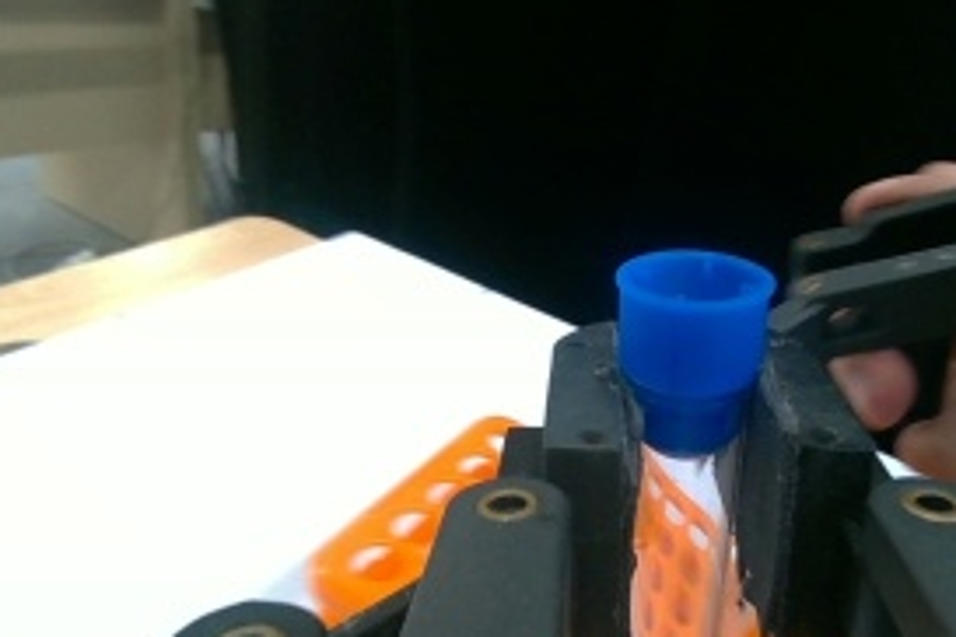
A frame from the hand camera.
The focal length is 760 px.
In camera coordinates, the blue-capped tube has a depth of ten centimetres.
